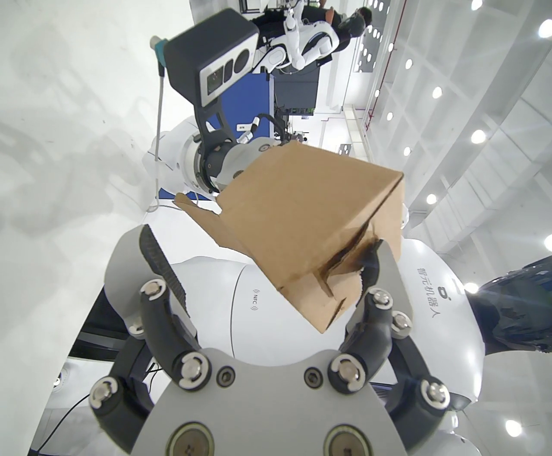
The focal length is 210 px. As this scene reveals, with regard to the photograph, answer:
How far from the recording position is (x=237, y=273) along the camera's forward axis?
42.8 cm

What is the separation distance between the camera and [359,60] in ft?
18.508

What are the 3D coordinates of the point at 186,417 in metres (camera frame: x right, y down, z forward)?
(-0.021, 0.048, 0.051)

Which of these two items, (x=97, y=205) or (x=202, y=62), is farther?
(x=97, y=205)

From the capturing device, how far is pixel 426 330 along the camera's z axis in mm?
274

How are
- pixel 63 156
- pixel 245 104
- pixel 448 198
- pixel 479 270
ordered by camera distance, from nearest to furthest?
pixel 63 156
pixel 245 104
pixel 479 270
pixel 448 198

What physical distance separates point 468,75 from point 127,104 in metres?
5.622

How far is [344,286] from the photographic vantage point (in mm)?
117

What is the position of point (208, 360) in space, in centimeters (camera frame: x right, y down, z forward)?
(-1.8, 3.8, 6.1)

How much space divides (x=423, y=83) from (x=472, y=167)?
2285 mm

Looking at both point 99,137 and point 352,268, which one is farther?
point 99,137

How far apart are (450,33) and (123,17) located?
20.346 feet

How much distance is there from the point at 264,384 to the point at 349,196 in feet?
0.269

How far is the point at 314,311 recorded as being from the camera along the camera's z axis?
11.3 cm

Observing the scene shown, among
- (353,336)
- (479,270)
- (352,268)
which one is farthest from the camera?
(479,270)

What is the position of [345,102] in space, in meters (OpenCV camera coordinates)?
(2.486, -4.218, 6.488)

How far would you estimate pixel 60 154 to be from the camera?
0.684ft

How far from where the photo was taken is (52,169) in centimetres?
20.1

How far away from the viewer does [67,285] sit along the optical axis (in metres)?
0.224

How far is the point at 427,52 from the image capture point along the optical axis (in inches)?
164.19

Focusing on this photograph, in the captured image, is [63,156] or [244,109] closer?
[63,156]

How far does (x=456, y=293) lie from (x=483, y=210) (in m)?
5.057

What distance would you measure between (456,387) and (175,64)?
46.6 cm
